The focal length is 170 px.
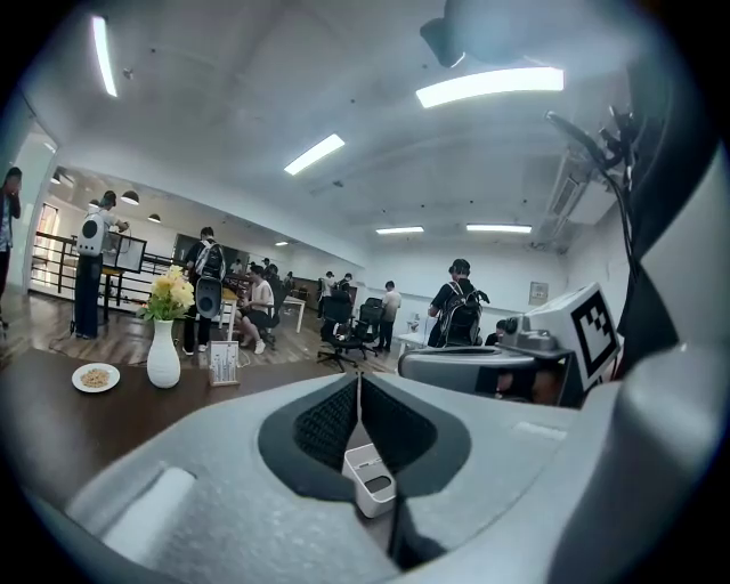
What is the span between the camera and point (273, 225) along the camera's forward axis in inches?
124.43

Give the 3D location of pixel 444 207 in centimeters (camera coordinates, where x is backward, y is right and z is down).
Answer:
(-332.5, 181.4, -182.0)

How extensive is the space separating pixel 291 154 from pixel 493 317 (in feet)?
17.718

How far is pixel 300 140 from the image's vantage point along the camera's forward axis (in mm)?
2144

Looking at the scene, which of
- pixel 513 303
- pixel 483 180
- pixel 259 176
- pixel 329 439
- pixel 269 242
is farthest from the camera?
pixel 269 242

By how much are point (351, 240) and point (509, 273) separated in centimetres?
423.8

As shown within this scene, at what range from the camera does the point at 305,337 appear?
352.4cm

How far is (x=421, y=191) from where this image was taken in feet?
10.055

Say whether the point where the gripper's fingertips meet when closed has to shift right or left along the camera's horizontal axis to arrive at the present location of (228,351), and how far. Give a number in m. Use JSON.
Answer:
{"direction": "left", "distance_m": 0.444}

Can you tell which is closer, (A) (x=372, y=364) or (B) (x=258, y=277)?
(B) (x=258, y=277)

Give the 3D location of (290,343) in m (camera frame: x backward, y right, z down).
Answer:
(-2.958, -1.290, 0.980)

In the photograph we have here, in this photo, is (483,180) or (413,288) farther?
(413,288)

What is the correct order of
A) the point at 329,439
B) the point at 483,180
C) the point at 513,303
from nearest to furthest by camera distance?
1. the point at 329,439
2. the point at 483,180
3. the point at 513,303

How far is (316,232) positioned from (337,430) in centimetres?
434.8

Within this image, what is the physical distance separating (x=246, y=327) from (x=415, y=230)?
3.711 metres

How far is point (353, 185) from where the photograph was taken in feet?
11.003

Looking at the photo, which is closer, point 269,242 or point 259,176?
point 259,176

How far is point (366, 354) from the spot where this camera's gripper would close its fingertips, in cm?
347.8

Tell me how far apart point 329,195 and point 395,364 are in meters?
4.015

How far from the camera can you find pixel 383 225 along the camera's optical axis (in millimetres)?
4794

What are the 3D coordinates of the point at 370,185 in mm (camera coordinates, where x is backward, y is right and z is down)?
(-3262, 195, -2193)

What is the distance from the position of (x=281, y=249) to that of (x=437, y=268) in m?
4.286

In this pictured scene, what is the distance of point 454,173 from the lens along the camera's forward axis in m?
2.362

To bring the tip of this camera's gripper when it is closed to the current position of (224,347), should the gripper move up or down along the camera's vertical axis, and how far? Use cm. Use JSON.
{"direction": "down", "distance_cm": 13.2}

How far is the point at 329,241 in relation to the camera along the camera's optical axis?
14.374 feet

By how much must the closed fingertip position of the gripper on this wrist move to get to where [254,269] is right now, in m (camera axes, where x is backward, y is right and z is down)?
(-2.247, -1.601, -0.367)

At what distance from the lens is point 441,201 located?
3169 millimetres
